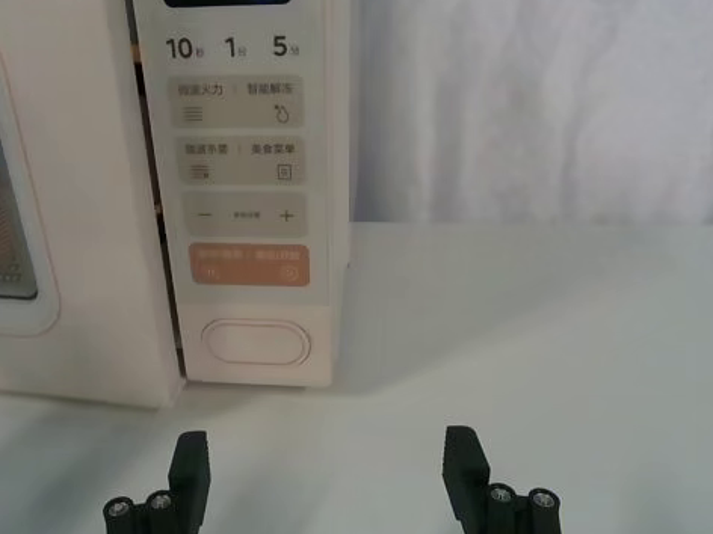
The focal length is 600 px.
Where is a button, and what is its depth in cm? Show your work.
Location: (233, 340)
Edges: (204, 343), (310, 343)
Apparent size = 310 - 204 = 106 px
Actual size ≈ 5.6 cm
Distance = focal length * actual size / apparent size = 600 * 5.6 / 106 = 31.7 cm
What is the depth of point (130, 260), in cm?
29.6
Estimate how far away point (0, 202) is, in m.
0.30
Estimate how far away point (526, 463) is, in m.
0.29
